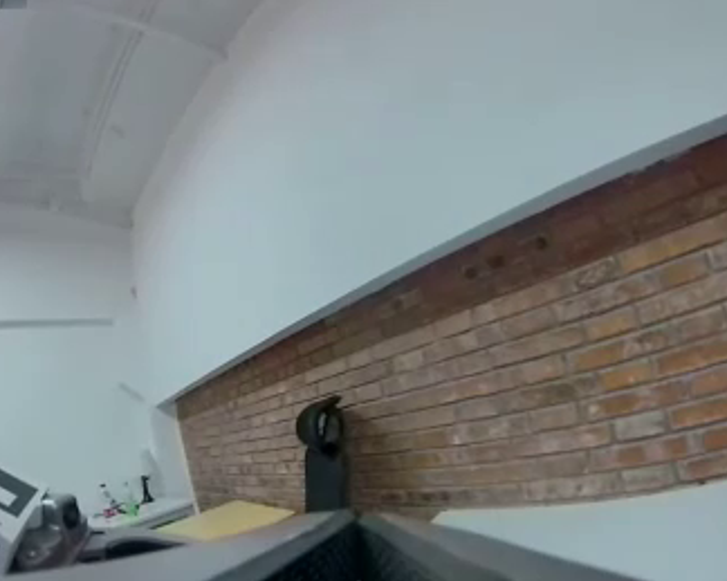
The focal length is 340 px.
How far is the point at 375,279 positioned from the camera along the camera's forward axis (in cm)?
89.3

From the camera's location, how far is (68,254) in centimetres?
207.7

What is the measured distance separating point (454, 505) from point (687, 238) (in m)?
0.861

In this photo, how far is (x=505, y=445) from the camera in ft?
2.401

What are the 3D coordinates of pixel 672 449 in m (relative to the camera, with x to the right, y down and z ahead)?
(0.636, 0.301, 0.492)

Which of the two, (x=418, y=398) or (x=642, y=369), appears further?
(x=418, y=398)

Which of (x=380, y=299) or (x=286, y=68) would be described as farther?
(x=286, y=68)

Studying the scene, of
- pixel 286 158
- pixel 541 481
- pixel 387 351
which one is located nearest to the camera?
pixel 541 481

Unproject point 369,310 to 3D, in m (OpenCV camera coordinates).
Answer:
(0.017, 0.062, 1.055)

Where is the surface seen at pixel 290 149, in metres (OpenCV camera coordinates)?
(-0.252, -0.494, 1.162)

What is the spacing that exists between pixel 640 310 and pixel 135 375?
2662 millimetres

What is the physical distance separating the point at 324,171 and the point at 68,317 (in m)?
2.117

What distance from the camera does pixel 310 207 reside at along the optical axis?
1066 mm

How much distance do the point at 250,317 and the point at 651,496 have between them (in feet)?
4.335

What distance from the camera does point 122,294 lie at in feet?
7.372

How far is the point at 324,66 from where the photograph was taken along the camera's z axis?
1.090m

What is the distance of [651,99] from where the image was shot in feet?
1.621

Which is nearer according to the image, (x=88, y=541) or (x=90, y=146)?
(x=88, y=541)

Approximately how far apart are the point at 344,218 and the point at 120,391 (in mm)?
2034

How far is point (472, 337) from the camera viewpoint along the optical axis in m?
0.829

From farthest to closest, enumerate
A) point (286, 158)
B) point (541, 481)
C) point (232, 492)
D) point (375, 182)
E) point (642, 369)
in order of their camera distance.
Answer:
point (232, 492) > point (286, 158) > point (375, 182) > point (541, 481) > point (642, 369)

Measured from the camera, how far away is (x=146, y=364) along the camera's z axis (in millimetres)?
2096

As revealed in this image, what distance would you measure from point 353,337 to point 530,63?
88.2cm
